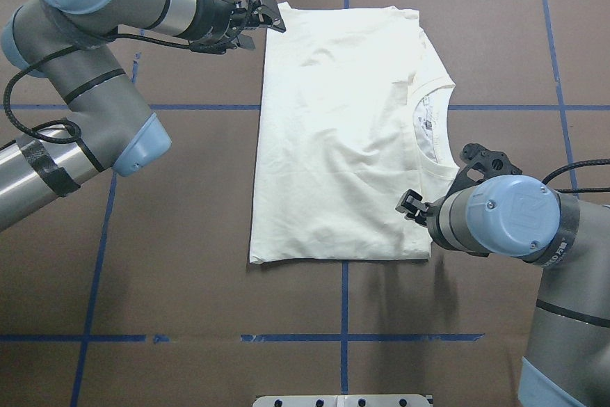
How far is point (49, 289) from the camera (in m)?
0.78
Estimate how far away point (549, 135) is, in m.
0.89
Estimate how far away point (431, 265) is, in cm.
79.7
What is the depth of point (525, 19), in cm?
97.5
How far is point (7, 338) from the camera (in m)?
0.75
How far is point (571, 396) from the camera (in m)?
0.46
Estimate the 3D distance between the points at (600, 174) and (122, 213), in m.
0.83
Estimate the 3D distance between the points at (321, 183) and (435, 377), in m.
0.35
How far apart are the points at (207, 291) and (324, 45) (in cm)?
48.5
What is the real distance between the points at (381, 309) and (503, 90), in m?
0.46
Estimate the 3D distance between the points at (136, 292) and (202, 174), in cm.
21.6
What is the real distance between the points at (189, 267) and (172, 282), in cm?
3.5
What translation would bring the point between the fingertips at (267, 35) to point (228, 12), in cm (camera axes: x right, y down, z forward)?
-2.6, 0.6, -13.0
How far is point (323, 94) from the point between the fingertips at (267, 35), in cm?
16.6
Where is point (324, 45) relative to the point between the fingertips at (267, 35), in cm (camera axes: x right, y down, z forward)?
7.9, -2.2, 15.7
